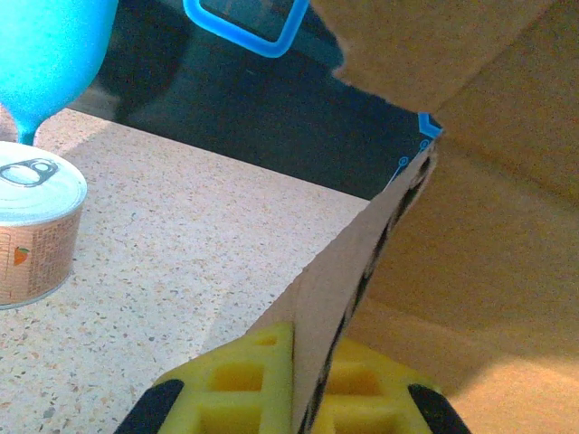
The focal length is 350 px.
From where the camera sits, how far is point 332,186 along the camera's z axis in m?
0.57

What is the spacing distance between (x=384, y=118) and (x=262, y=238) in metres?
0.29

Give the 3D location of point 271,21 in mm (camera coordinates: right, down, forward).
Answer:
(-21, -229, 410)

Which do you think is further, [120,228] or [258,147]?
[258,147]

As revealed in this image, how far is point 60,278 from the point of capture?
0.700ft

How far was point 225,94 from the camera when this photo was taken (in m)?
0.44

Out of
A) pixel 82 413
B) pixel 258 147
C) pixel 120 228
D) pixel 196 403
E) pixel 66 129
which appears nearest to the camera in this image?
pixel 196 403

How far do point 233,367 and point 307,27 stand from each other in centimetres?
44.1

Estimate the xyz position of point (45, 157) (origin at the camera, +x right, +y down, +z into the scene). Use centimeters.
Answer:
(-15.0, -3.6, 21.4)

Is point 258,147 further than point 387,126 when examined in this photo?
No

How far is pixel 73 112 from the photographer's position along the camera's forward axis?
400 millimetres

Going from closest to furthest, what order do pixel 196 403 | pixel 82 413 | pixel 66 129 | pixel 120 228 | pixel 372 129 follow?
1. pixel 196 403
2. pixel 82 413
3. pixel 120 228
4. pixel 66 129
5. pixel 372 129

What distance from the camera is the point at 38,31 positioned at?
7.40 inches

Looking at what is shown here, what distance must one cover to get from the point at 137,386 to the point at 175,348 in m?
0.03

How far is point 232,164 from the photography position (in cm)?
48.3

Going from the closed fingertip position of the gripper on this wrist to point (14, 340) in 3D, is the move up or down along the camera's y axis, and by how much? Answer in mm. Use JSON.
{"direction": "down", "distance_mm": 31}

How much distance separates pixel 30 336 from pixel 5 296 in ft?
0.08

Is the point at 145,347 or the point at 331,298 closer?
the point at 331,298

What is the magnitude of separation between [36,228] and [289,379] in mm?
168

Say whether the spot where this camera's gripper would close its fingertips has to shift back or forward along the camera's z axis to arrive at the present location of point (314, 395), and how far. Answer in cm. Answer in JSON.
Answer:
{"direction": "back", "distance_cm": 3.5}

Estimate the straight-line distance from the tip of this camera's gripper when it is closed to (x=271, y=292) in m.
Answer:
0.22

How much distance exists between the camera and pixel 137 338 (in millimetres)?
215

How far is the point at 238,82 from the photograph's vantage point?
439 millimetres

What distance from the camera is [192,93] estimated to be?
1.415 ft

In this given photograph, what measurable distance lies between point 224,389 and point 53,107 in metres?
0.24

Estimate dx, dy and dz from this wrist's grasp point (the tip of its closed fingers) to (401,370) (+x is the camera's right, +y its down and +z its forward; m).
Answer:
(0.020, -0.005, -0.026)

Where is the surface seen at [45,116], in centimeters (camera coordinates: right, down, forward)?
(-16.6, -6.8, 23.7)
